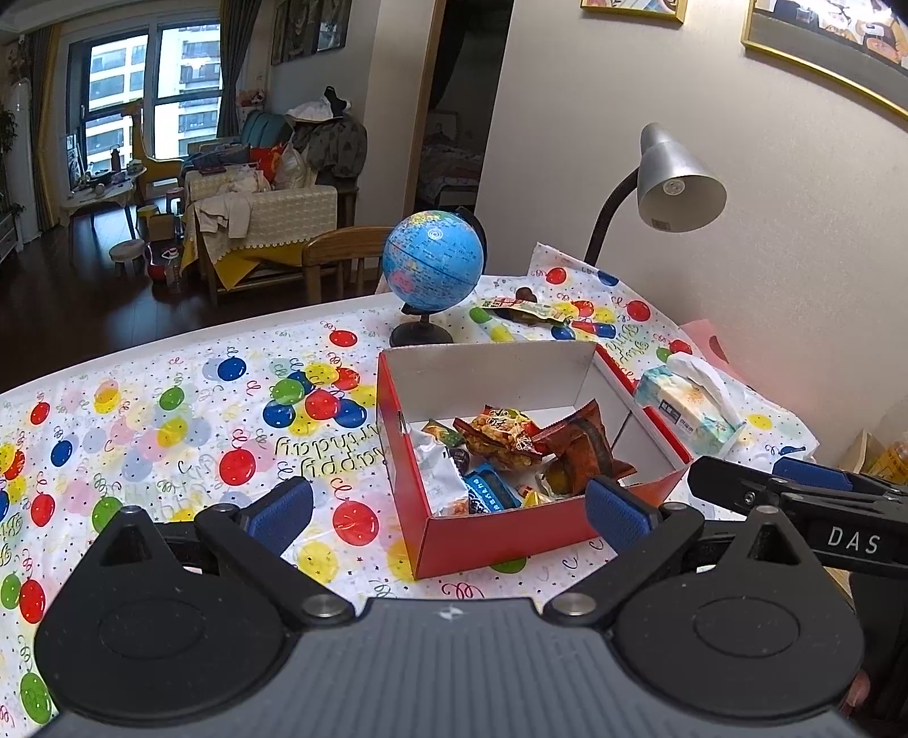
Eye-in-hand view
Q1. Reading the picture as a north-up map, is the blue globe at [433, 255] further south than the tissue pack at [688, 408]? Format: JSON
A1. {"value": "no"}

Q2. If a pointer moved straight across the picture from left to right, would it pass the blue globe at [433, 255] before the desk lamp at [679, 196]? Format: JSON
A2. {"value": "yes"}

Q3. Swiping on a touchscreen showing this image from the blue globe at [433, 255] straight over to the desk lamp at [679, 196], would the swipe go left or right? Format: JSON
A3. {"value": "right"}

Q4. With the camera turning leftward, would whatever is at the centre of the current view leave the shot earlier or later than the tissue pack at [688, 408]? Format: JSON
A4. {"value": "later"}

